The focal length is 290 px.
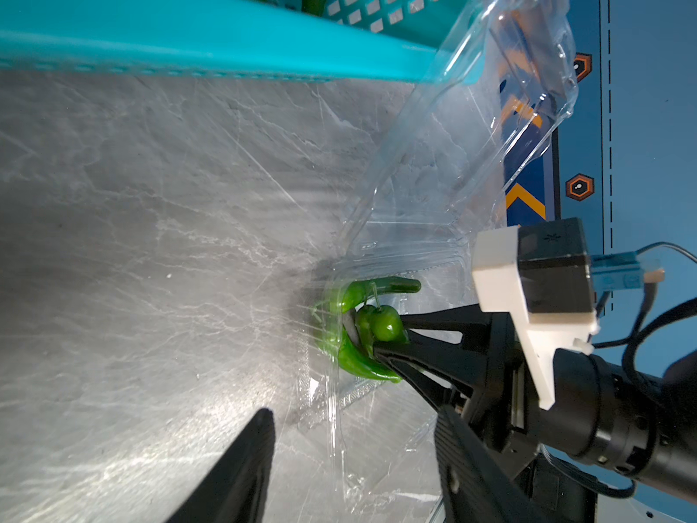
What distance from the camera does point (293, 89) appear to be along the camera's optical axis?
0.653 feet

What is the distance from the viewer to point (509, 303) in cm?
13.8

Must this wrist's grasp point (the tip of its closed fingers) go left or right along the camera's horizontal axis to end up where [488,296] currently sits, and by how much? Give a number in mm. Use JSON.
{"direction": "right", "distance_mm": 65}

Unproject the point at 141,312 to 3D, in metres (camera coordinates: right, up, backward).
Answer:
(-0.096, -0.022, -0.140)

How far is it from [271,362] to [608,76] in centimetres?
66.8

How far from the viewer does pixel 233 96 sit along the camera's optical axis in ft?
0.558

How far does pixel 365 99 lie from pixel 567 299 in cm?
21.0

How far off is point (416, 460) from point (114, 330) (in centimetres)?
31.2

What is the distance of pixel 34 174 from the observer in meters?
0.116

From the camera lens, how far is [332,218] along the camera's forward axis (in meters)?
0.226

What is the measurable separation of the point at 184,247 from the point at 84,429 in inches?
3.21

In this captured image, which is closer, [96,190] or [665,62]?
[96,190]

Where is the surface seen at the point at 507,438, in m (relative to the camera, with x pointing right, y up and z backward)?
(0.091, -0.095, -0.166)

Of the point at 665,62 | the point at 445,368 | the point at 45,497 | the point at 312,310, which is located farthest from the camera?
the point at 665,62

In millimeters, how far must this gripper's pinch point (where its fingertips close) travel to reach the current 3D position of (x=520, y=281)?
91

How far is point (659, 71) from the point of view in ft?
1.432

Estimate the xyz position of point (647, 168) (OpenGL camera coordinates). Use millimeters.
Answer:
(496, 144, -465)

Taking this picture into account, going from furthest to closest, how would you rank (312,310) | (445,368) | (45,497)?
(312,310) → (445,368) → (45,497)

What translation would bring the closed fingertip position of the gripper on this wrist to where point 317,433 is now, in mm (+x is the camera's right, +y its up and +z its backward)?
(-26, -69, -122)

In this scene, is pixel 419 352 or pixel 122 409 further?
pixel 419 352

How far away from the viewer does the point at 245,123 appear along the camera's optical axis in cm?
17.5

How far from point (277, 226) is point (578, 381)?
0.206m

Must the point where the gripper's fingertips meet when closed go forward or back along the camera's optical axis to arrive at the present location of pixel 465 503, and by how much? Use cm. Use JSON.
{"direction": "back", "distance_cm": 2.0}

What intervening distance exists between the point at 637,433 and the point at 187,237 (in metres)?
0.265

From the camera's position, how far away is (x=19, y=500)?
115mm

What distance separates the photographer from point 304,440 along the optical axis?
21.0cm

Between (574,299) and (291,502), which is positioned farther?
(291,502)
